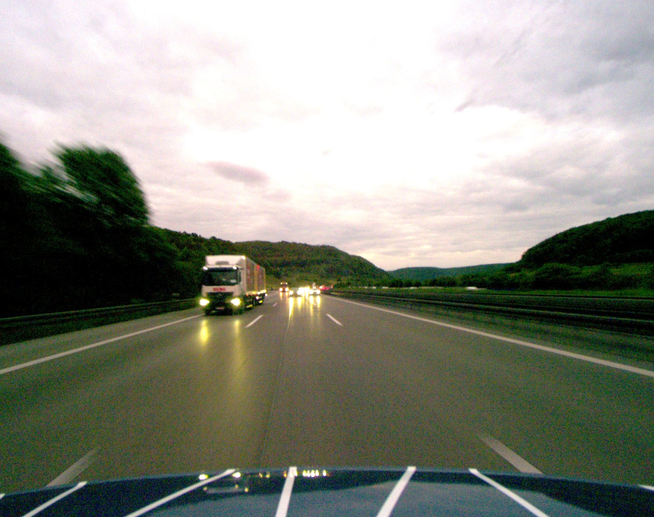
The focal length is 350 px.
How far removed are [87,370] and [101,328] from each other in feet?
30.8

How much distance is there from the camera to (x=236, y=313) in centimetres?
2286

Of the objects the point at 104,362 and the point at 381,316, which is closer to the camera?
the point at 104,362

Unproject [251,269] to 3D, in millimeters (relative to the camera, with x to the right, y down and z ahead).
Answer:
(-5551, 800, 24725)

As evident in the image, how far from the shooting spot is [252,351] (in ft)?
29.5

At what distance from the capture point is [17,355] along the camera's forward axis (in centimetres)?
839

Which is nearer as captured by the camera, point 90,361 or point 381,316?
point 90,361

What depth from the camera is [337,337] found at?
11859 millimetres

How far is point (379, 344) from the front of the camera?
10272 mm

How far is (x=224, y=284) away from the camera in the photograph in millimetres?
20373

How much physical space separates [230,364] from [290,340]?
386 centimetres

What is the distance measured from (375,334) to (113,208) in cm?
2295

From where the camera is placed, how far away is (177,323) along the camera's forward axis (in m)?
16.5

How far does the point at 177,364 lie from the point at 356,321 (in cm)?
1032

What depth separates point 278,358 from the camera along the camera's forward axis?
8163 millimetres

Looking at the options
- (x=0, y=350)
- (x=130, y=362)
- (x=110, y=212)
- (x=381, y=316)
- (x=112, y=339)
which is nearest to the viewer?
(x=130, y=362)

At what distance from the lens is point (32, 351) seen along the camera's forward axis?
9012 millimetres

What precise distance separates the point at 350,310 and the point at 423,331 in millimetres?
11831

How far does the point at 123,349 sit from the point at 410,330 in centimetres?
985

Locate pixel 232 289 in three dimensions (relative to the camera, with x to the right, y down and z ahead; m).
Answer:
(-5.75, 1.88, 20.39)

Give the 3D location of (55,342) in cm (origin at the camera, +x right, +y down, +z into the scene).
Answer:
(-901, 276, 1056)

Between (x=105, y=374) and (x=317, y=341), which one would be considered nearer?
(x=105, y=374)

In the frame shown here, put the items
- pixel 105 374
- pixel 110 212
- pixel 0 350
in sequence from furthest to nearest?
pixel 110 212, pixel 0 350, pixel 105 374
